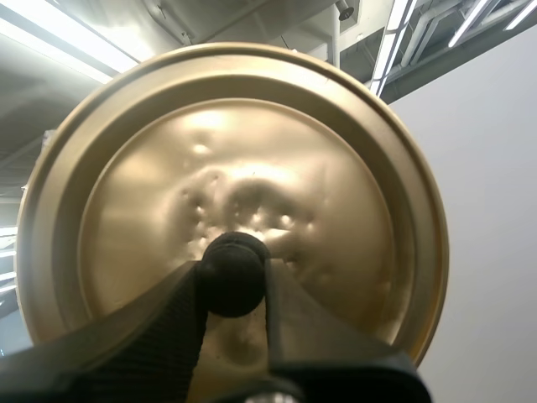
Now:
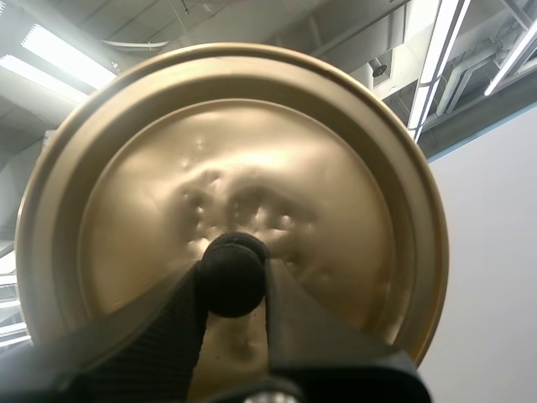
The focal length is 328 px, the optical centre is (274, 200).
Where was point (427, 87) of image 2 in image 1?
[393, 35]
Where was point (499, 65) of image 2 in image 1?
[465, 15]
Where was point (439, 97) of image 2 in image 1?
[404, 47]
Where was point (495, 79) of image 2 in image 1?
[459, 30]
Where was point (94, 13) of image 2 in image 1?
out of view
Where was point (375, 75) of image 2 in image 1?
[341, 18]
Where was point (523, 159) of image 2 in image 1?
[485, 99]
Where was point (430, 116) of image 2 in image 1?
[394, 67]
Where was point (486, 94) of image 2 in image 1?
[449, 46]
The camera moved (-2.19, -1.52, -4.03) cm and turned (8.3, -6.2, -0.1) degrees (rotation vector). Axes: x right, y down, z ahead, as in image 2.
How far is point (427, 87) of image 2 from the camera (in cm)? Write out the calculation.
In image 1: (393, 35)
Lens distortion: small
With the camera's turn undone = (393, 35) rotated by (-8.3, 6.2, 0.1) degrees = (427, 85)
Disparity in y = 85 - 87 = -2 px, too small to triangulate
Depth by eye ~ 348.8 cm
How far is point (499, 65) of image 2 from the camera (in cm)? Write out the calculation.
In image 1: (465, 15)
Lens distortion: small
With the camera's turn undone = (465, 15) rotated by (-8.3, 6.2, 0.1) degrees = (500, 63)
Disparity in y = 63 - 65 = -2 px, too small to triangulate
Depth by eye ~ 400.7 cm
